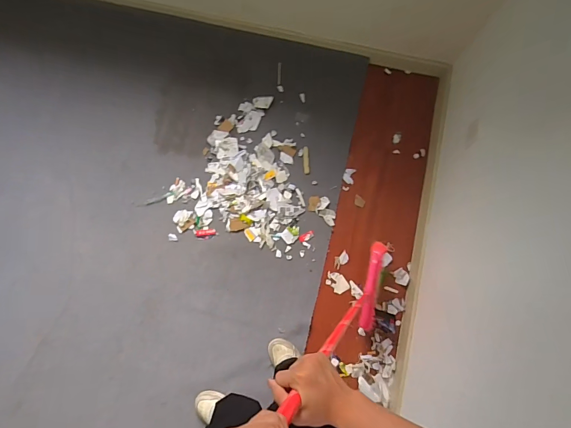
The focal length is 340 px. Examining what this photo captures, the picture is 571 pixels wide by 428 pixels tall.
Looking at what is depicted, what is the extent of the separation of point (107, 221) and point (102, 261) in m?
0.162

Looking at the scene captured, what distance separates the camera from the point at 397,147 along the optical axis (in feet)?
4.749

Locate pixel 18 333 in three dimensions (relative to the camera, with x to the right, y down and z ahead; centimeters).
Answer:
(-104.5, 46.8, 134.3)

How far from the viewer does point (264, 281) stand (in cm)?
138.0

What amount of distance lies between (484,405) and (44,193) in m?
1.795

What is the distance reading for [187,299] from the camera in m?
1.373

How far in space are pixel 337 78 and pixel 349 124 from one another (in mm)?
215

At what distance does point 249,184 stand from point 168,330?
26.02 inches

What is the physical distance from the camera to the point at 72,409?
128.7 cm

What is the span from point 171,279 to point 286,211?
1.779 ft

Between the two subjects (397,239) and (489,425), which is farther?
(397,239)

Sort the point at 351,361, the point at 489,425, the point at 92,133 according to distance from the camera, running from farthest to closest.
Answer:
the point at 92,133, the point at 351,361, the point at 489,425

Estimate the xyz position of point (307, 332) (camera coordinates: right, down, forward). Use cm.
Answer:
(8.4, 45.9, 133.1)

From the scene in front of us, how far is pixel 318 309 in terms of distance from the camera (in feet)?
4.451

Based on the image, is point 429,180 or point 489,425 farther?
point 429,180

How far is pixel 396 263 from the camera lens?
1.374 meters

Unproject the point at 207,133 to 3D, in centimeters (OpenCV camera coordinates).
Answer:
(-33.0, -33.9, 145.3)

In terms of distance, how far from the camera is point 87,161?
1.447m

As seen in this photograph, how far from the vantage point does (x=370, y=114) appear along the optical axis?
4.774ft

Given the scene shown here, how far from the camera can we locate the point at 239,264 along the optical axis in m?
1.389

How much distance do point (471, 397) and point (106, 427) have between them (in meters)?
1.295

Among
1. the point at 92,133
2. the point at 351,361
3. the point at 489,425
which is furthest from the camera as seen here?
the point at 92,133
